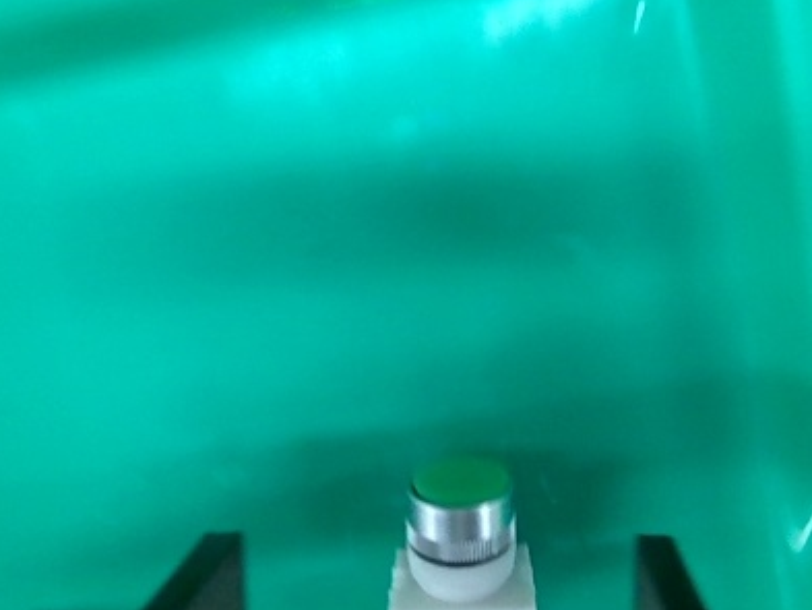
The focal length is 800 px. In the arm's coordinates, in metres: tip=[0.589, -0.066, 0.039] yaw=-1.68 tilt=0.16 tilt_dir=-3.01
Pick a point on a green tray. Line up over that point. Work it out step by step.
Green tray: at (246, 201)
Where the gripper would land: (441, 503)
Gap right in the picture ≈ -0.047 m
Gap up in the picture ≈ 0.067 m
Picture right, in the arm's axes = (cos(yaw), sin(yaw)) = (cos(-1.68), sin(-1.68)) = (-0.109, -0.994)
Picture up, in the arm's axes = (-sin(yaw), cos(yaw)) = (0.994, -0.109)
Move = gap right × picture right + gap up × picture up = -0.047 × (-0.109, -0.994) + 0.067 × (0.994, -0.109) = (0.072, 0.039) m
New position = tip + move = (0.589, -0.066) + (0.072, 0.039) = (0.661, -0.027) m
Distance to move = √(0.072² + 0.039²) = 0.082 m
Lined up already (within 0.02 m)? 0.082 ≥ 0.02, so no
